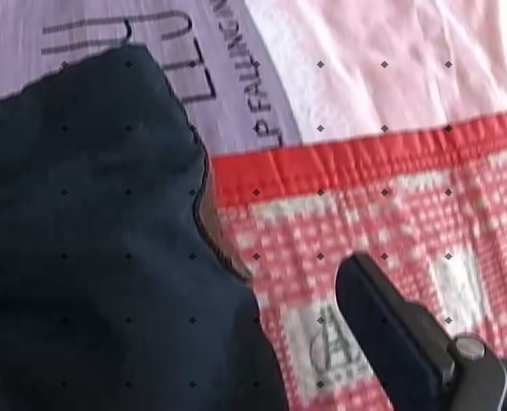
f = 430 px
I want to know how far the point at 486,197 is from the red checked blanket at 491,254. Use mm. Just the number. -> 35
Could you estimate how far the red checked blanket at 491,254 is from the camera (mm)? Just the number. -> 216
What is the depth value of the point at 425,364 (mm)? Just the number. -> 82
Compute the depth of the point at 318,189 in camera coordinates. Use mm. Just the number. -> 202
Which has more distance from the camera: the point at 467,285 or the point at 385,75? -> point at 385,75
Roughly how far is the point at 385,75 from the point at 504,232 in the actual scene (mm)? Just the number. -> 120
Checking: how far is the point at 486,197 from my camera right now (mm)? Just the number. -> 231
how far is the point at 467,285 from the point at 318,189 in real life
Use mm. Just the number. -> 98
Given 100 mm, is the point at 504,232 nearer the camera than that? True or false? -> False
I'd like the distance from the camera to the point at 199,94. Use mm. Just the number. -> 207
